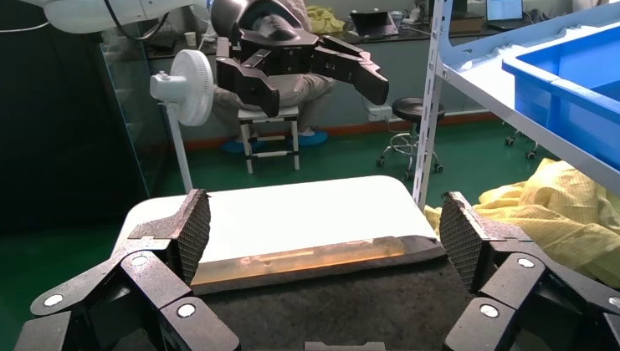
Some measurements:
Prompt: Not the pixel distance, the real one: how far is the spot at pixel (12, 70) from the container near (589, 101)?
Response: 188.4 centimeters

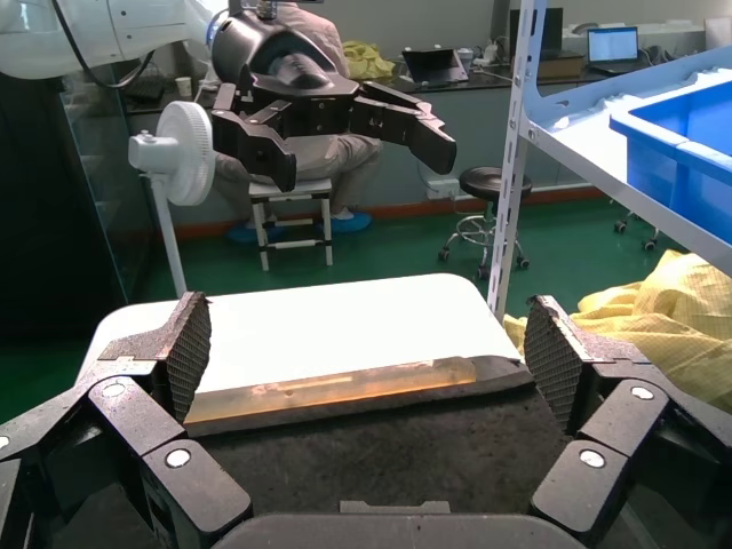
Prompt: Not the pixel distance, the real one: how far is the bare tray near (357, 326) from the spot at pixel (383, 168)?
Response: 207.5 centimeters

